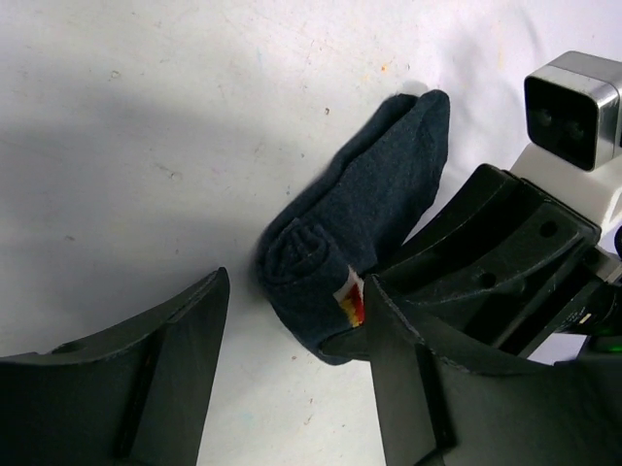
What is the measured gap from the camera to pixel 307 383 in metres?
0.220

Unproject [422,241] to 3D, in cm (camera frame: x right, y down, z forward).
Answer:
(5.7, 0.3, 19.2)

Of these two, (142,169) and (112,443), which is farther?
(142,169)

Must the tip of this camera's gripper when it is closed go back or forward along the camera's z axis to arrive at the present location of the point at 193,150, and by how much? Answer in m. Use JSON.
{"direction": "back", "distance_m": 0.020}

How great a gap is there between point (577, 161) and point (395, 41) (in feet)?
0.337

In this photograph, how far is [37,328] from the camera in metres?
0.111

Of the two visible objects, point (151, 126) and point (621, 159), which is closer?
point (151, 126)

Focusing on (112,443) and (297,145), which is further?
(297,145)

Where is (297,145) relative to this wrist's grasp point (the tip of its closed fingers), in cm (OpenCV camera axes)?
(0.1, -5.6, 1.2)

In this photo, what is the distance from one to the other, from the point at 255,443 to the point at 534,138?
0.707 feet

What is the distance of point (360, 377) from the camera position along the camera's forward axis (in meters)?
0.264

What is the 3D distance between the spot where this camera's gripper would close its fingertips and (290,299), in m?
0.017

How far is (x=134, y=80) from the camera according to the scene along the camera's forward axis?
0.360 ft

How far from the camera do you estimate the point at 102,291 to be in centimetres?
12.1

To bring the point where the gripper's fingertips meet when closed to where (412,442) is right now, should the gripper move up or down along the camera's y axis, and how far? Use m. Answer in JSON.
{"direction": "down", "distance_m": 0.025}

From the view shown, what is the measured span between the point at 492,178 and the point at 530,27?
189 millimetres

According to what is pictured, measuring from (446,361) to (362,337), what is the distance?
105 mm

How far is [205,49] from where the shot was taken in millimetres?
122

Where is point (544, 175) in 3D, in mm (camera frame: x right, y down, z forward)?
(117, -30, 187)

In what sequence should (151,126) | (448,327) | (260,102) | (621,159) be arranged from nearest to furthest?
(448,327)
(151,126)
(260,102)
(621,159)

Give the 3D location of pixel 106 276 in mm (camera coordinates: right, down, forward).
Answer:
(-65, 13, 121)

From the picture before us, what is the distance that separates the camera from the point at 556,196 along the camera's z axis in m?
0.180

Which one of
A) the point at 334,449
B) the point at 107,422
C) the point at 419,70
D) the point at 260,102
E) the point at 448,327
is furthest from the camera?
the point at 334,449

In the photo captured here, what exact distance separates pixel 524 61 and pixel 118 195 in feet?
1.072

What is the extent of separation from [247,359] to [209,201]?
0.081 metres

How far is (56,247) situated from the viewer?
0.108 metres

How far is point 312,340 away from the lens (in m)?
0.177
